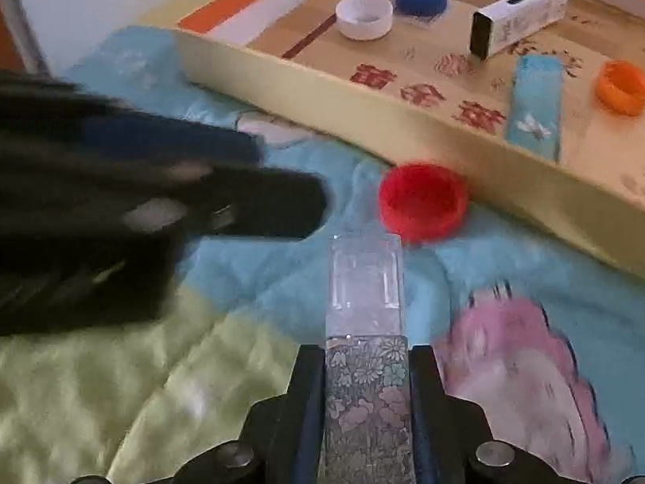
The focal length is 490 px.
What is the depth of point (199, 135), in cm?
13.6
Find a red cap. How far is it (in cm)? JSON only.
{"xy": [420, 195], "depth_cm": 17.6}
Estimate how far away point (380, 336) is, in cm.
11.5
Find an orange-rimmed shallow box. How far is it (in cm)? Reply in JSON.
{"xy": [332, 80], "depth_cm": 17.2}
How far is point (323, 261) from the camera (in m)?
0.166
